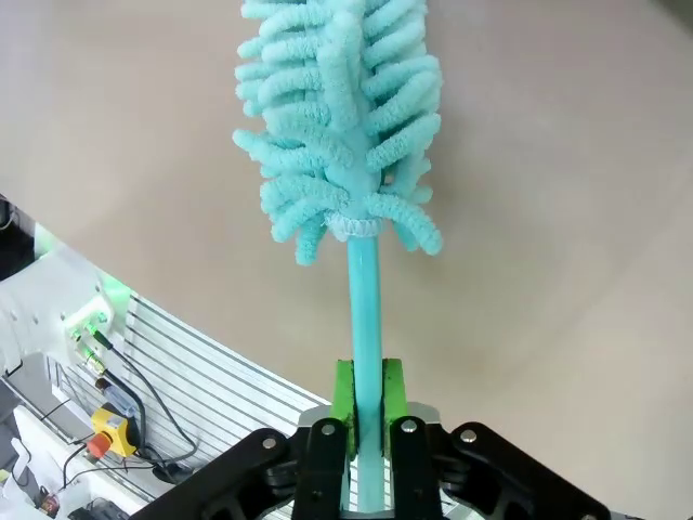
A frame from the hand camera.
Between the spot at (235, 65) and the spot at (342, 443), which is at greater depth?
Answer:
the spot at (235, 65)
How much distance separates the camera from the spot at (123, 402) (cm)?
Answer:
59.3 cm
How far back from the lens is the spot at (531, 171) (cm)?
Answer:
22.9 cm
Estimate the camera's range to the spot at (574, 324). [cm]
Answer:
25.6 cm
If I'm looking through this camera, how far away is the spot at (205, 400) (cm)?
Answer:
55.7 cm
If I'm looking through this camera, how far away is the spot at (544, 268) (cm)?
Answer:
24.8 cm
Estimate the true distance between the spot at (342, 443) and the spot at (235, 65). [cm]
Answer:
25.2 cm
